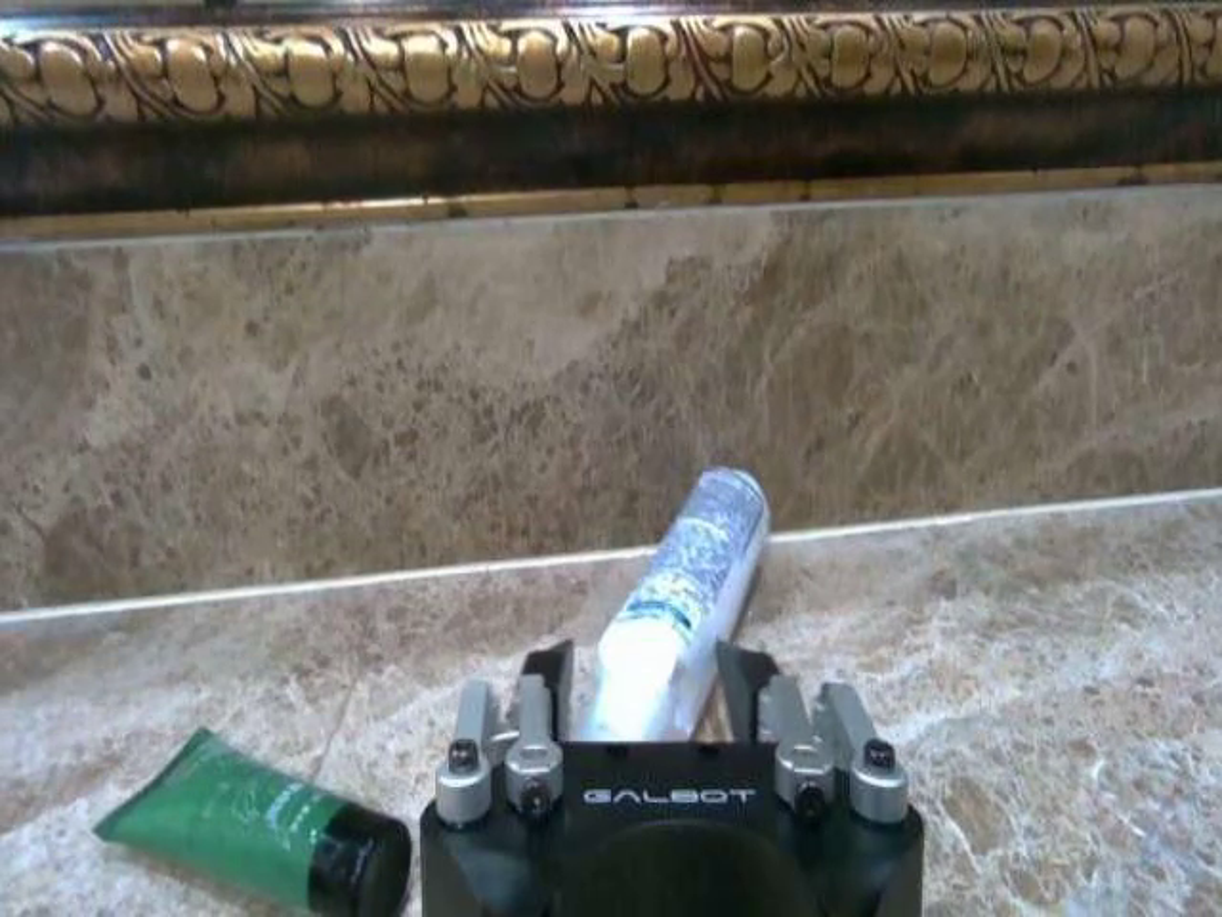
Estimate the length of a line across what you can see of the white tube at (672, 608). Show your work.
Real size ≈ 4.2 cm
Edges: (632, 592), (733, 632)
Apparent size = sqrt((733 - 632)^2 + (632 - 592)^2) = 109 px
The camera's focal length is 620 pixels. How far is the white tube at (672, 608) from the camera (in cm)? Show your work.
Depth = focal length * real size / apparent size = 620 * 4.2 / 109 = 23.9 cm
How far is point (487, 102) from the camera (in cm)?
23.1
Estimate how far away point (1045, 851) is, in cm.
19.1
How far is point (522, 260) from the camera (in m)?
0.258
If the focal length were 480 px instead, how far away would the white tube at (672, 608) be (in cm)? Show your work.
Depth = focal length * real size / apparent size = 480 * 4.2 / 109 = 18.5 cm
